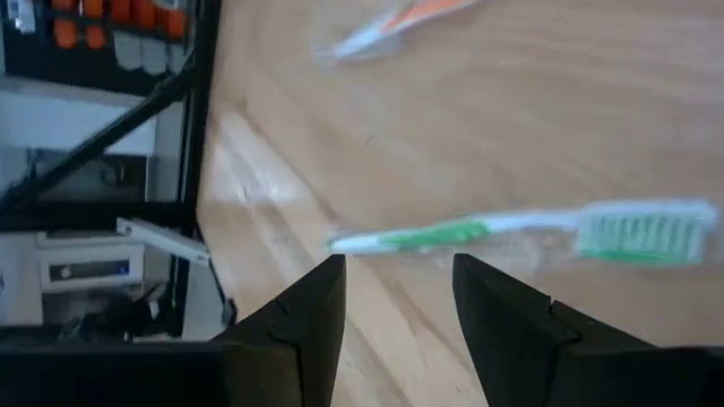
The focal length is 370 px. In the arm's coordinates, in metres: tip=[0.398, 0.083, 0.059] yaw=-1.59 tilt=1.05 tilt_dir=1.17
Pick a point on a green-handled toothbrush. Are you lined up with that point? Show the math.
Green-handled toothbrush: pixel (462, 232)
Going straight down, the gripper lands at: (515, 252)
Gap right in the image ≈ -0.024 m
Gap up in the image ≈ 0.006 m
Image right, in the arm's axes = (cos(yaw), sin(yaw)) = (cos(-1.59), sin(-1.59)) = (-0.019, -1.000)
Image up, in the arm's axes = (-sin(yaw), cos(yaw)) = (1.000, -0.019)
Move = gap right × image right + gap up × image up = -0.024 × (-0.019, -1.000) + 0.006 × (1.000, -0.019) = (0.006, 0.024) m
Target = tip + move = (0.398, 0.083) + (0.006, 0.024) = (0.404, 0.107) m
Distance to move = √(0.006² + 0.024²) = 0.025 m
Lined up (within 0.02 m)? 0.025 ≥ 0.02, so no
